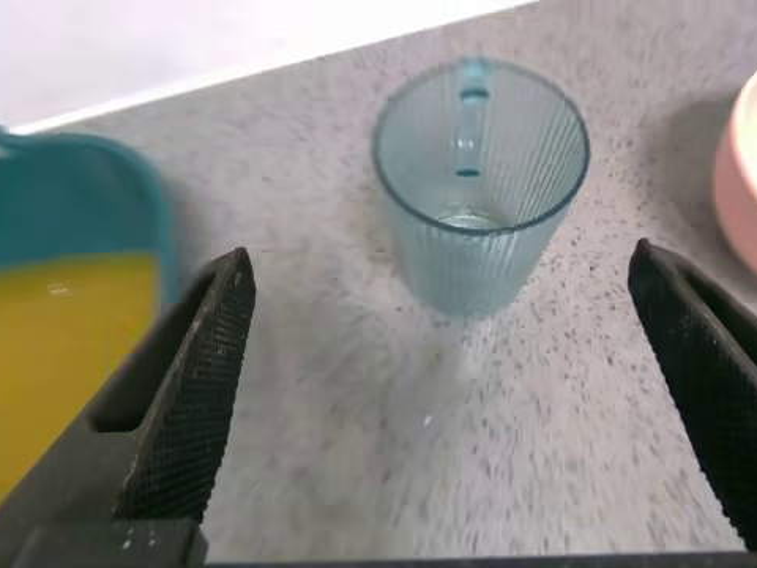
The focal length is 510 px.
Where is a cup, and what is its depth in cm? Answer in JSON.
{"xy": [480, 180], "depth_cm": 28.0}
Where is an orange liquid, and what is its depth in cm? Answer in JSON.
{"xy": [18, 363], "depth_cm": 28.4}
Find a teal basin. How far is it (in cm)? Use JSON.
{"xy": [3, 174], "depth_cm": 25.8}
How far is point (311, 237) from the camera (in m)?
0.31
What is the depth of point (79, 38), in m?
0.32
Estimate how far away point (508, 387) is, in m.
0.27
